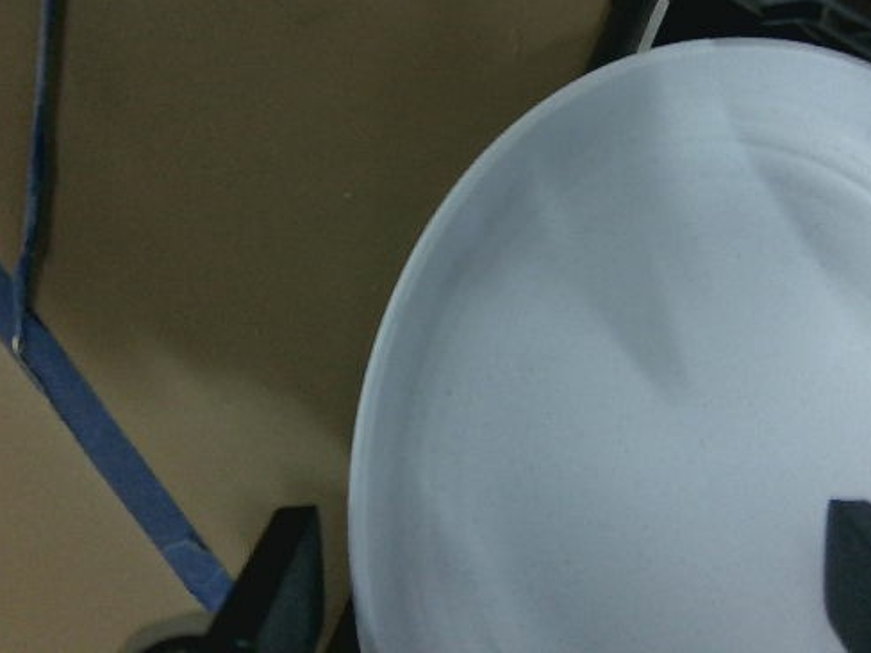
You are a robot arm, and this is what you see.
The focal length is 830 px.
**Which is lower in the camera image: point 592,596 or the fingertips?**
Point 592,596 is lower in the camera image.

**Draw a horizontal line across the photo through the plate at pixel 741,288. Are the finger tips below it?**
Yes.

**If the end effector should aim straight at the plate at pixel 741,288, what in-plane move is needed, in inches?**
Slide 1.9 in right and 1.5 in up.

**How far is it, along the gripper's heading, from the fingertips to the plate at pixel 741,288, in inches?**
Roughly 1.9 in ahead of the tips.

